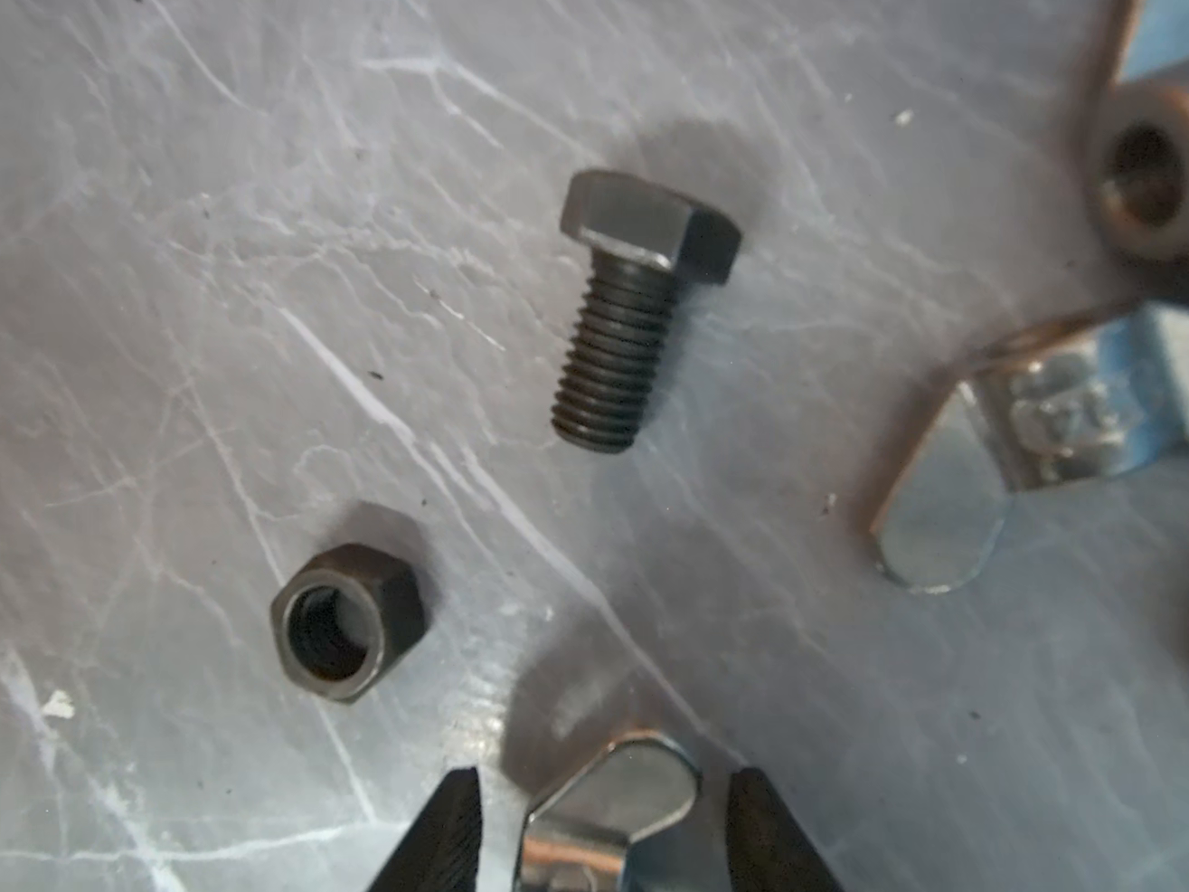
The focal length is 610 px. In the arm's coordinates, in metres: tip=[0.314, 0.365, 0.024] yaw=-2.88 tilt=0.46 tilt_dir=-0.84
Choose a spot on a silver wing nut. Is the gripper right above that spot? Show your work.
Silver wing nut: at (599, 854)
Going straight down, the gripper lands at: (597, 802)
Error right in the image ≈ 0.001 m
Error up in the image ≈ -0.003 m
Image right, in the arm's axes = (cos(yaw), sin(yaw)) = (cos(-2.88), sin(-2.88)) = (-0.966, -0.259)
Image up, in the arm's axes = (-sin(yaw), cos(yaw)) = (0.259, -0.966)
Move = error right × image right + error up × image up = 0.001 × (-0.966, -0.259) + (-0.003) × (0.259, -0.966) = (-0.002, 0.003) m
New position = tip + move = (0.314, 0.365) + (-0.002, 0.003) = (0.312, 0.368) m
Length of the move = √((-0.002)² + 0.003²) = 0.004 m
Lined up (within 0.02 m)? 0.004 < 0.02, so yes
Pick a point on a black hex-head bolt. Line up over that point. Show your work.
Black hex-head bolt: at (629, 312)
Going straight down, the gripper lands at: (597, 802)
Error right in the image ≈ 0.006 m
Error up in the image ≈ 0.069 m
Image right, in the arm's axes = (cos(yaw), sin(yaw)) = (cos(-2.88), sin(-2.88)) = (-0.966, -0.259)
Image up, in the arm's axes = (-sin(yaw), cos(yaw)) = (0.259, -0.966)
Move = error right × image right + error up × image up = 0.006 × (-0.966, -0.259) + 0.069 × (0.259, -0.966) = (0.012, -0.068) m
New position = tip + move = (0.314, 0.365) + (0.012, -0.068) = (0.326, 0.297) m
Length of the move = √(0.012² + (-0.068)²) = 0.069 m
Lined up before moving (within 0.02 m)? 0.069 ≥ 0.02, so no
